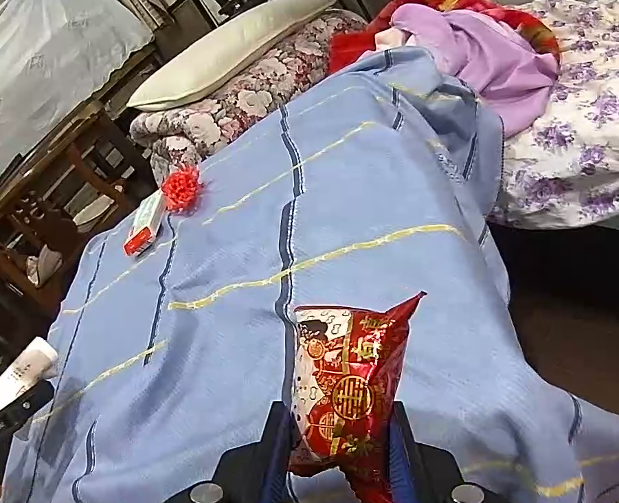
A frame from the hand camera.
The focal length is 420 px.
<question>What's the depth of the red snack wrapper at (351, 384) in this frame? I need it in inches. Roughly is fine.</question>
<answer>4 inches</answer>
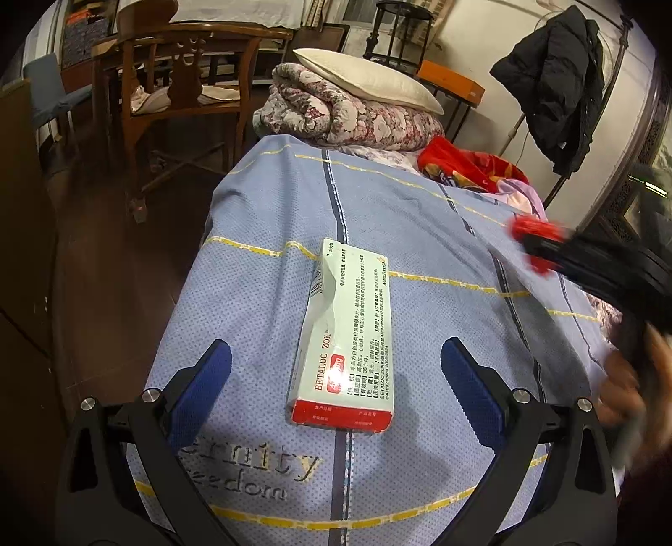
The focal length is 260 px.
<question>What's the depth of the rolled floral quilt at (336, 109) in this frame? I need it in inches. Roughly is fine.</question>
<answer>27 inches</answer>
